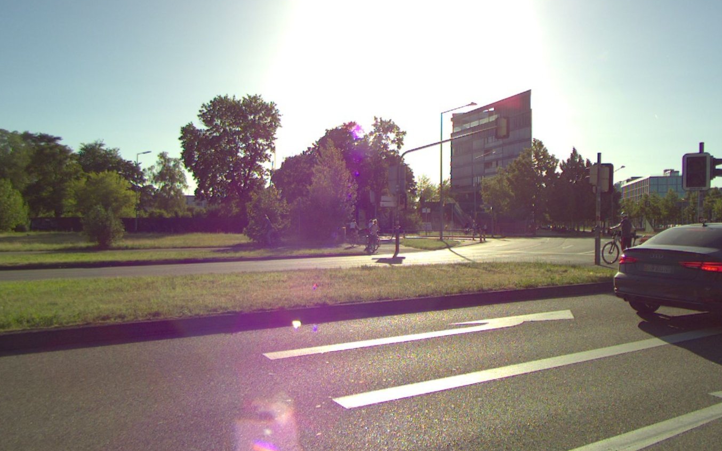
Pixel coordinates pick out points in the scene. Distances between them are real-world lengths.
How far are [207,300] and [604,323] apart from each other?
543 centimetres

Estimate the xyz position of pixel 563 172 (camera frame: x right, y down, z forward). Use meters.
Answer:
(30.25, -7.63, 79.99)

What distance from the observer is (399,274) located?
35.2 feet

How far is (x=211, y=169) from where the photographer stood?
78.6 metres

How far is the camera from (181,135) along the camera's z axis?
75063mm

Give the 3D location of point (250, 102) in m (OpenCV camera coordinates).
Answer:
(-16.16, -17.28, 75.72)

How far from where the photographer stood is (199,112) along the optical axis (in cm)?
7479

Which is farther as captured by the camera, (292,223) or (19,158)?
(19,158)

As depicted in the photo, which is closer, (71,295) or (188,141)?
(71,295)

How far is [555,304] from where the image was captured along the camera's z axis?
869cm

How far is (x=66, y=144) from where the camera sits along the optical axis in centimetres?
7636

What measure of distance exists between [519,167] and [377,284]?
235 ft

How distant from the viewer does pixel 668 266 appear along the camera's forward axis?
6989mm

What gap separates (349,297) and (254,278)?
3036mm

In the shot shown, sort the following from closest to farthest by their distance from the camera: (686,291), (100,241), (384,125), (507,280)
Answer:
(686,291)
(507,280)
(100,241)
(384,125)

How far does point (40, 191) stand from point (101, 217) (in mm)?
58281

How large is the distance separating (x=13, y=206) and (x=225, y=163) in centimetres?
2755

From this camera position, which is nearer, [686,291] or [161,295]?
[686,291]

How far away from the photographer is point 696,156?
14589mm

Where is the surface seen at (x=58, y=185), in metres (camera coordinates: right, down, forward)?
(-43.31, -5.45, 73.25)

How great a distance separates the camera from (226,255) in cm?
2128

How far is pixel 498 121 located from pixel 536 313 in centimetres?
1792

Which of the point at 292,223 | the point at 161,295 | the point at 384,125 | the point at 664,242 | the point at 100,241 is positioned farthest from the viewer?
the point at 384,125
